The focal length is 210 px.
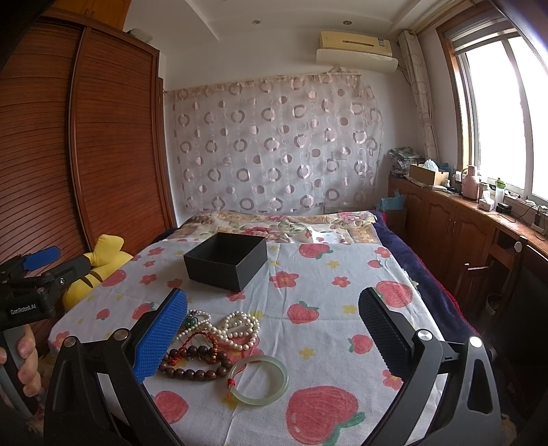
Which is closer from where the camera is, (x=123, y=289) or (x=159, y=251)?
(x=123, y=289)

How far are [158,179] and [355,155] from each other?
184.9 cm

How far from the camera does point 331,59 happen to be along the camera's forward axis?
1.540 m

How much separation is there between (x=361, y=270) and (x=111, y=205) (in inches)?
44.91

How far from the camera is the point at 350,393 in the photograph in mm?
171

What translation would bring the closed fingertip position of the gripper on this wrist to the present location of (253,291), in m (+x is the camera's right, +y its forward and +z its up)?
(-0.036, 0.241, -0.071)

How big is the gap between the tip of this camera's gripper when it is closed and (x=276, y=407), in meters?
0.155

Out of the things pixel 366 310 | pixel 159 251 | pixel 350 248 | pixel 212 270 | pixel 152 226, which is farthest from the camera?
pixel 152 226

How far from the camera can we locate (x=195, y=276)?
1.297 ft

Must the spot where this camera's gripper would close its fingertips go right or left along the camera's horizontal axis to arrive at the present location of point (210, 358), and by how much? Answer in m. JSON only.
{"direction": "left", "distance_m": 0.080}

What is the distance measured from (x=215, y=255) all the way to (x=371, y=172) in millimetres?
2059

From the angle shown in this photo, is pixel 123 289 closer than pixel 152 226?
Yes

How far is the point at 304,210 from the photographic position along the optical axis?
2282mm

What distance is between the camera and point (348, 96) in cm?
176.5

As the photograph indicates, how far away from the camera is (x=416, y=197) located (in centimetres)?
150.9

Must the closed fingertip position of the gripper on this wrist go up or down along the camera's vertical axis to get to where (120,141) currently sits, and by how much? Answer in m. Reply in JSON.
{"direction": "up", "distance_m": 0.534}

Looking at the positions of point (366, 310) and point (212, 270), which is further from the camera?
point (212, 270)

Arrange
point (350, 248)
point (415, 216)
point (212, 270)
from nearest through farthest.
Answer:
point (212, 270), point (350, 248), point (415, 216)

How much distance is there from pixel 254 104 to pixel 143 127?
4.086 feet

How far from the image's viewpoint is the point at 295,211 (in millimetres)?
2294

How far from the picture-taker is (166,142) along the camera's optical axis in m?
2.082

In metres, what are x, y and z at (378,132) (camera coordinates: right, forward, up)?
(1.122, 1.861, 1.054)

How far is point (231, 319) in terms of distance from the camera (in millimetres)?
302

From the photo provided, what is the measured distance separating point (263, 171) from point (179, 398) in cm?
215.3

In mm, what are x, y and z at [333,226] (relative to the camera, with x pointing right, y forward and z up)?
(402, 1360, 35)

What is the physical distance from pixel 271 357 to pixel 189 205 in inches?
93.94

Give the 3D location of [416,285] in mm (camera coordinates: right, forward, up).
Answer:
(606, 718, -225)
